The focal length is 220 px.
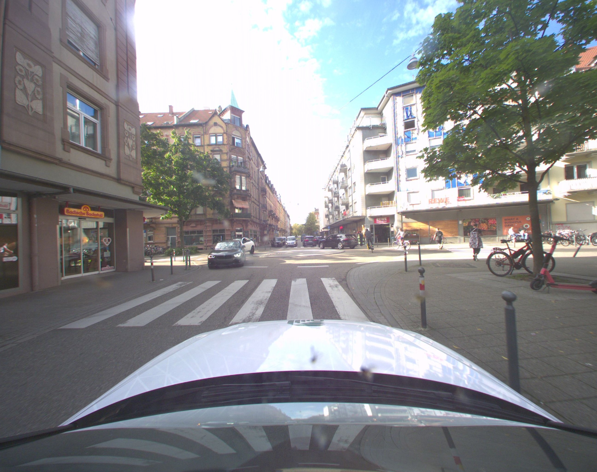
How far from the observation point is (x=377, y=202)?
27926 mm

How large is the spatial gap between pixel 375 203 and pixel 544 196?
14779 millimetres

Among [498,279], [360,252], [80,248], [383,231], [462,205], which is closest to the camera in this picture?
[498,279]

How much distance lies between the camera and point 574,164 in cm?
1983

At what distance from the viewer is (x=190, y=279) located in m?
8.28

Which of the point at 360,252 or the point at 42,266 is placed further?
the point at 360,252

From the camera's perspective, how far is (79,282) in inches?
308

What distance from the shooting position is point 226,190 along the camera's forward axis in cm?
2799

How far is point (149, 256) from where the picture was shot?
8087mm

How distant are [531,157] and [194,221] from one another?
35.1 meters

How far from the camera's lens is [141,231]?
11351 mm

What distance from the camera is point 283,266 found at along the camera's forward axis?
11.1 m

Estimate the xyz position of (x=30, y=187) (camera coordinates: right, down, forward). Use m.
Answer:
(-7.54, -1.28, 6.19)

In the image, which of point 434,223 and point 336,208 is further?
point 336,208

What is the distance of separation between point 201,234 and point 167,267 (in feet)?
87.8

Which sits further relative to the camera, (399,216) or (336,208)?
(336,208)

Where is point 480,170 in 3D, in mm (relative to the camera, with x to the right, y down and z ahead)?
(5072, -1812, 6380)

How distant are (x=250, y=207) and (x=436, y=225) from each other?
26.2m

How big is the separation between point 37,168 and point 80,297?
456 cm

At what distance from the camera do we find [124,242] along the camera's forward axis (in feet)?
34.1

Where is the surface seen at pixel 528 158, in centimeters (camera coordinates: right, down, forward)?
(576, -191, 569)

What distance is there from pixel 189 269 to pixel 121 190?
4684 mm

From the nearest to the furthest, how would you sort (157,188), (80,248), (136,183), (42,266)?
(42,266)
(80,248)
(136,183)
(157,188)
